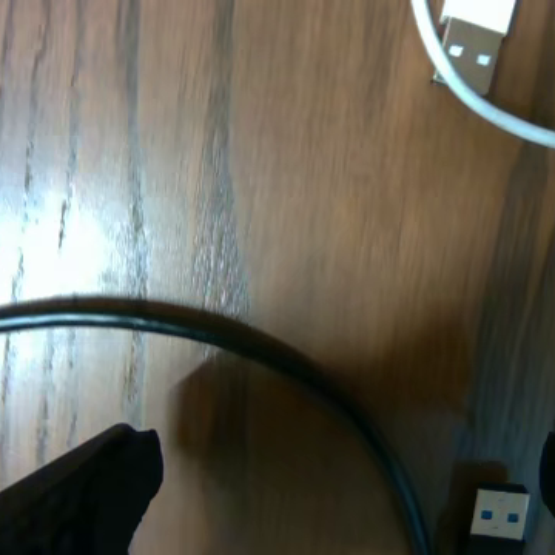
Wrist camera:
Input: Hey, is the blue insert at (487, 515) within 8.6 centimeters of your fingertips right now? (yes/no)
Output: Yes.
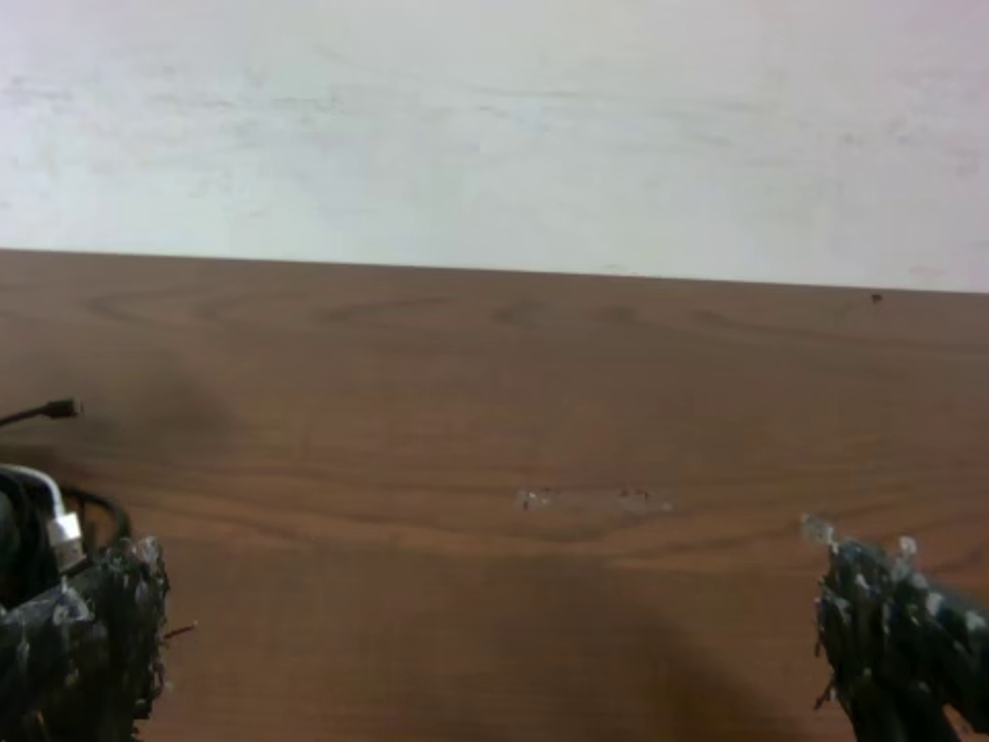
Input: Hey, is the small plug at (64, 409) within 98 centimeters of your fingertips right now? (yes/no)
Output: Yes.
